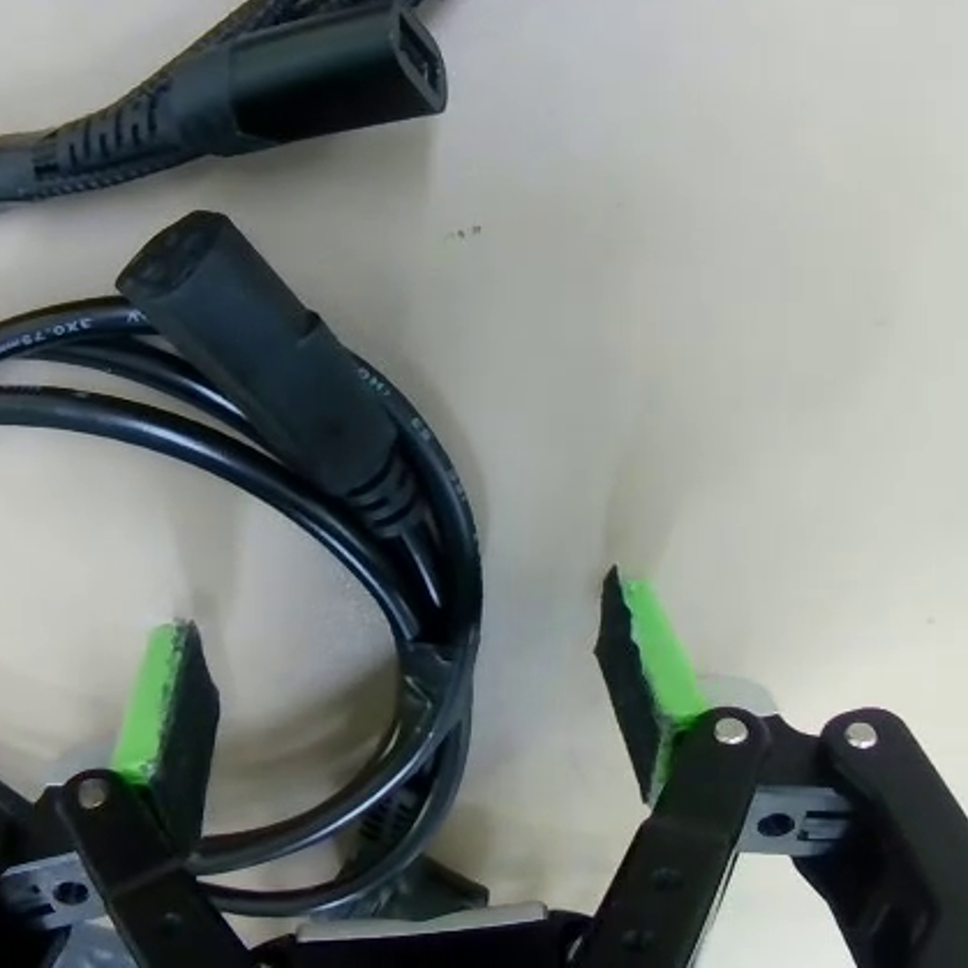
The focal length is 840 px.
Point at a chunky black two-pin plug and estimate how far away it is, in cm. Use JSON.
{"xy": [199, 280], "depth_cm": 10.1}
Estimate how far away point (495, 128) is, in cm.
12.4
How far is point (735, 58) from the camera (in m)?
0.118
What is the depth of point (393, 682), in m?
0.169
